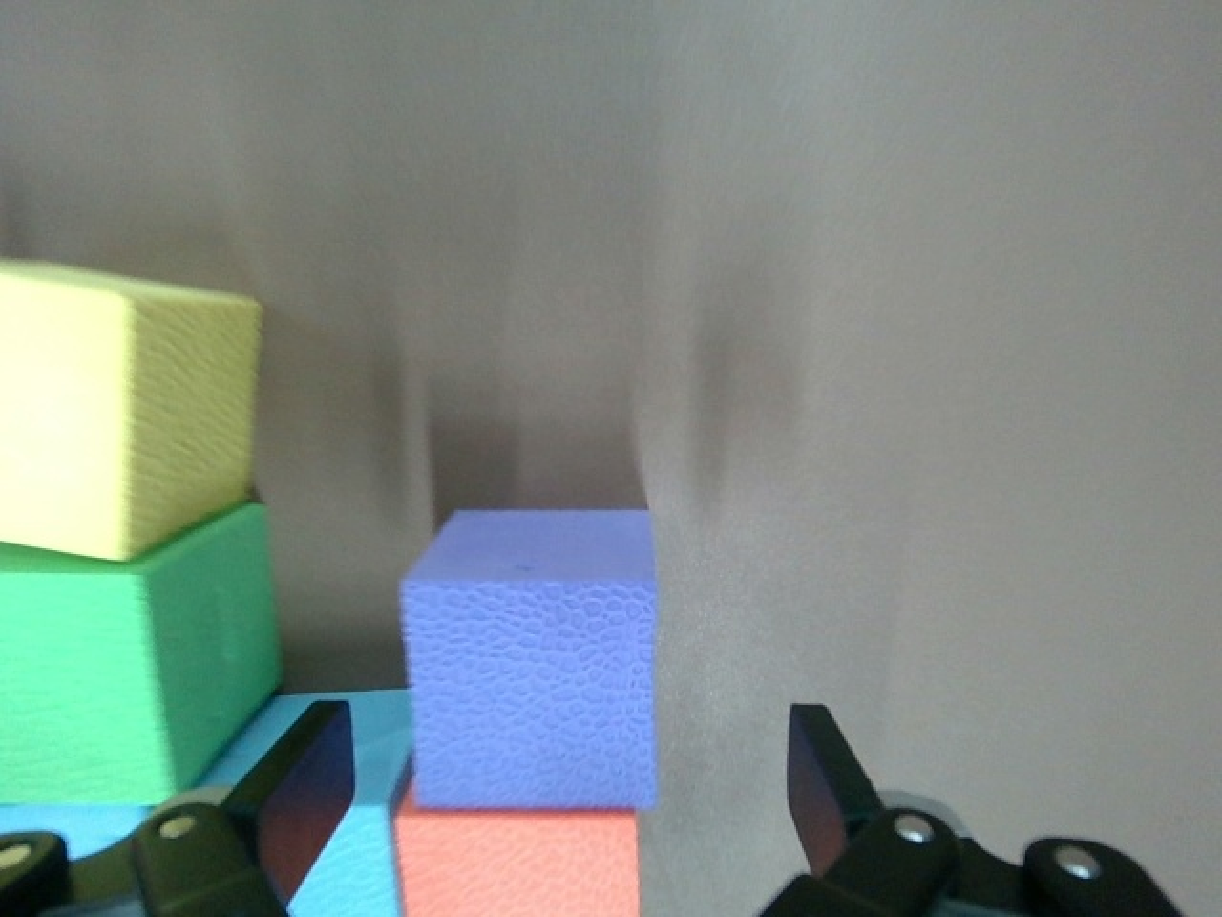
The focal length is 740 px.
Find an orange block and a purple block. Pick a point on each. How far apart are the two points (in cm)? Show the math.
Orange block: at (516, 864), depth ~ 17.3 cm
Purple block: at (531, 660), depth ~ 16.2 cm
Offset across the image ~ 5.2 cm
Depth offset = 17.3 - 16.2 = 1.1 cm
Straight-line distance = sqrt(offset across the image**2 + depth offset**2) = sqrt(5.2**2 + 1.1**2) = 5.3 cm
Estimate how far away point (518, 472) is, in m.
0.225
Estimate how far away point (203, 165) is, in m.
0.207
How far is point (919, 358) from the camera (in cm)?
21.7
